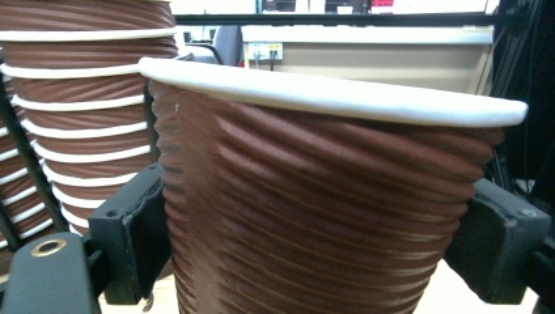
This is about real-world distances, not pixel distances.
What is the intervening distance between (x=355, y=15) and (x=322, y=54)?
389mm

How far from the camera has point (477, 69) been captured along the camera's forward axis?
1411 mm

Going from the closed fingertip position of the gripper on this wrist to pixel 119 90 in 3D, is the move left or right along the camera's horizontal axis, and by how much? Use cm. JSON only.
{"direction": "left", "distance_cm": 8.4}

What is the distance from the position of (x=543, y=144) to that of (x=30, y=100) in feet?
5.062

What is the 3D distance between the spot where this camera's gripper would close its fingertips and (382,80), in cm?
150.8

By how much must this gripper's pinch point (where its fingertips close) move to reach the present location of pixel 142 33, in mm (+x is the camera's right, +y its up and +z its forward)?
(-72, 64, 20)

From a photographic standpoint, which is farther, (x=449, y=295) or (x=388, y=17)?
(x=388, y=17)

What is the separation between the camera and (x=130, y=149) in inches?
5.79

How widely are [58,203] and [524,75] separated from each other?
4.625ft

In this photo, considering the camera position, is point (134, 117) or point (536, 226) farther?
point (134, 117)

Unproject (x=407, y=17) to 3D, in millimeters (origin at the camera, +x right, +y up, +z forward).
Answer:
(481, 511, 1038)

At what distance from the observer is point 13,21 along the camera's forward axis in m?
0.118

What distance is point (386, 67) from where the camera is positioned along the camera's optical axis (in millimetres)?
1434

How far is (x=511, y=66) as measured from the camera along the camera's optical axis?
105.4 centimetres

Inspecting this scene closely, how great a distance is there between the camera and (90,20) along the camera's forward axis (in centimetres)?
12.1

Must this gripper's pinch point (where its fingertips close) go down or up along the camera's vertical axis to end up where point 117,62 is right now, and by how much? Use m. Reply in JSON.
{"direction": "up", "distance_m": 0.050}

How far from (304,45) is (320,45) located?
0.255ft

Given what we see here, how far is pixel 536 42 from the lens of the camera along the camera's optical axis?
0.982 meters

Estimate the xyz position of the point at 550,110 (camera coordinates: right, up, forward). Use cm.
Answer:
(103.5, 17.5, 107.0)

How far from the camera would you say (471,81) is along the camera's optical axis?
1.438 m

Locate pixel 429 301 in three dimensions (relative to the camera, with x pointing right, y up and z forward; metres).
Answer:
(0.088, -0.084, 0.163)

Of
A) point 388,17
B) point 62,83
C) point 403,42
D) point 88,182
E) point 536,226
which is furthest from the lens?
point 403,42

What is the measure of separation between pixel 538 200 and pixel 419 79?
2.396 feet

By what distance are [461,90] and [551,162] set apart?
1.739ft

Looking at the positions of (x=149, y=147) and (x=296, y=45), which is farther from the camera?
(x=296, y=45)

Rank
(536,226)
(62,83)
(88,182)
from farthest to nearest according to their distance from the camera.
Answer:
1. (88,182)
2. (62,83)
3. (536,226)

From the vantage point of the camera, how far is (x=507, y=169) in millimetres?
1161
